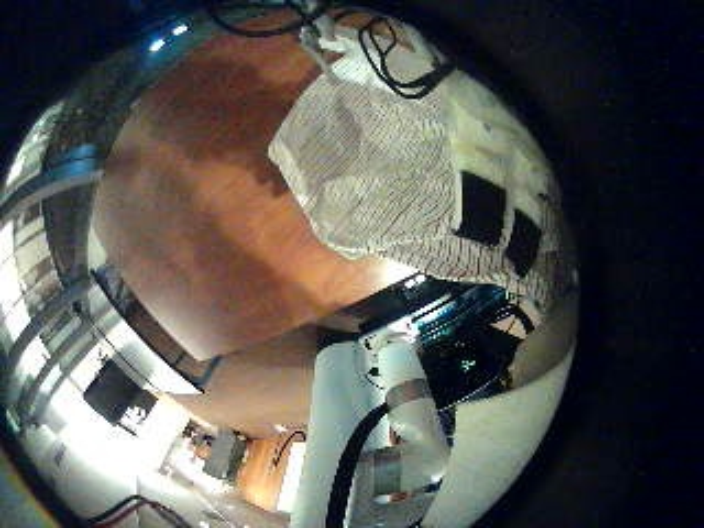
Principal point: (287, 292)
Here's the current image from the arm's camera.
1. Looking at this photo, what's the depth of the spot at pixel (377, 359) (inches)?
Its depth is about 14.3 inches.
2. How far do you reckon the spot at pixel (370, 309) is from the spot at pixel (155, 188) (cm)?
I get 123.0 centimetres.
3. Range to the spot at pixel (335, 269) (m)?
The spot at pixel (335, 269) sits about 0.243 metres away.
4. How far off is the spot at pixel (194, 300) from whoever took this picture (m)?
I'd estimate 0.337 metres.
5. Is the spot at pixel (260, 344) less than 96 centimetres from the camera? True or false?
False.
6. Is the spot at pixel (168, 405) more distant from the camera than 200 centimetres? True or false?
True.
